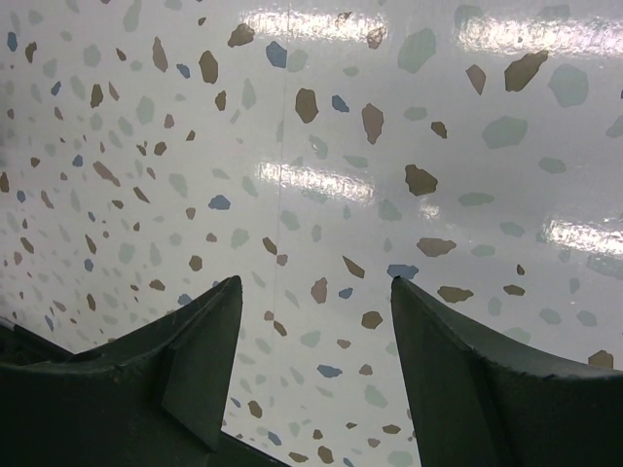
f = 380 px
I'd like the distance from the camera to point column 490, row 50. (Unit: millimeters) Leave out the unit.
173
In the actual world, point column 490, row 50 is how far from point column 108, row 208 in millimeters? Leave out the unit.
307
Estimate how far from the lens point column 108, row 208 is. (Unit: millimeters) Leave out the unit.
326
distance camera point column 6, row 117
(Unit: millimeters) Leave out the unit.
342
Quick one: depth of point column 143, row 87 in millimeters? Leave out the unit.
264
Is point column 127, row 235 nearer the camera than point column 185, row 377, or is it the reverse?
point column 185, row 377
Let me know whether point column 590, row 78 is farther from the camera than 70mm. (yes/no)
Yes
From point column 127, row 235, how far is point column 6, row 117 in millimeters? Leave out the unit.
160
